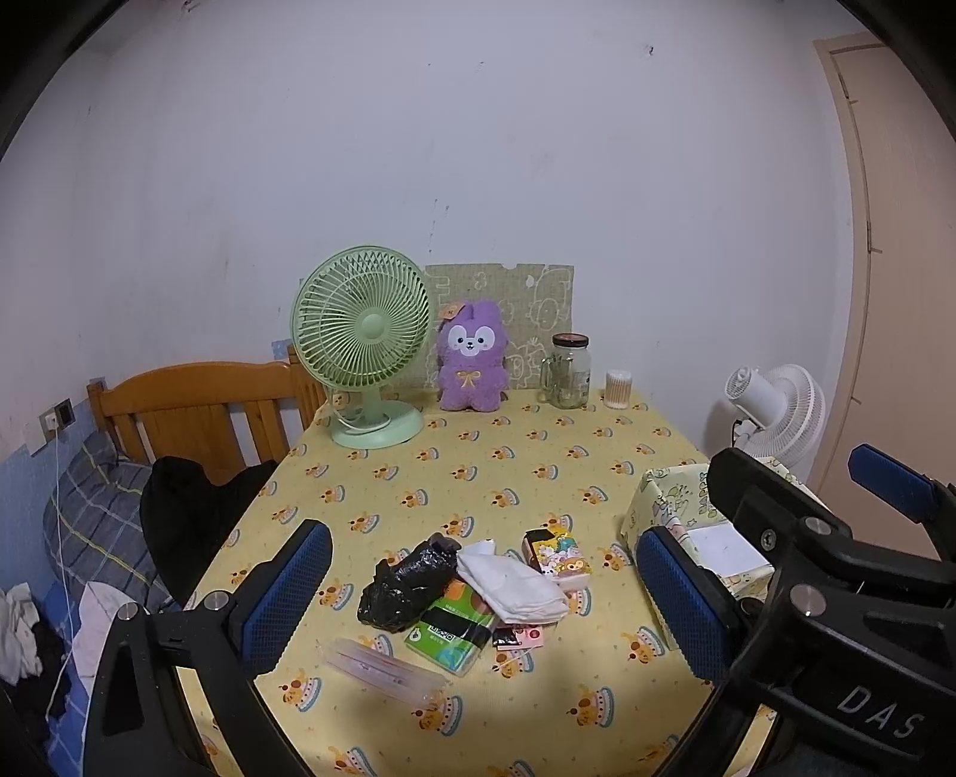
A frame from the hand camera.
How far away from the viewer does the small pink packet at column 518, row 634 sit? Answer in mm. 273 millimetres
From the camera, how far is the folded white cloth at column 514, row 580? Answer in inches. 11.2 inches
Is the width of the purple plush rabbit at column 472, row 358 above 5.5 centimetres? Yes
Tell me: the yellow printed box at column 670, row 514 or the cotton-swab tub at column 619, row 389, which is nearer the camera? The yellow printed box
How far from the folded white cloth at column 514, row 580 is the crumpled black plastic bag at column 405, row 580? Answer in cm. 9.0 centimetres
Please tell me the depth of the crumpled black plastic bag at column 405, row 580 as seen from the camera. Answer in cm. 27.5 centimetres
